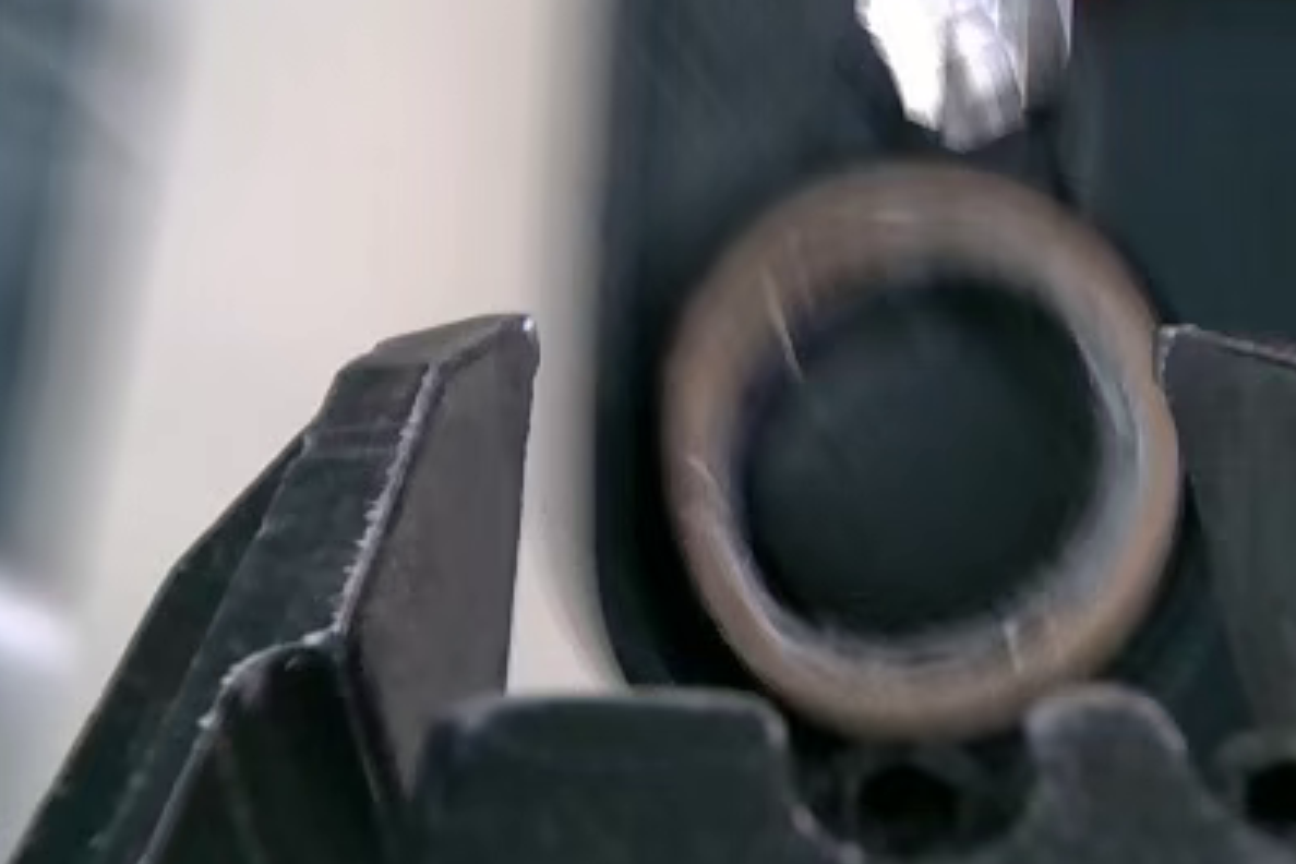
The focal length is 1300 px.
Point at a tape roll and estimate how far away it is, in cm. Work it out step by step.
Pixel: (918, 450)
Edges: (875, 171), (962, 734)
Apparent span = √((962 − 875)² + (734 − 171)²) = 570 px
True span ≈ 5.4 cm
Distance = focal length × true span / apparent span = 1300 × 5.4 / 570 = 12.3 cm
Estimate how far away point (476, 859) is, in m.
0.048
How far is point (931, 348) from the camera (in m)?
0.130
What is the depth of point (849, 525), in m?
0.128
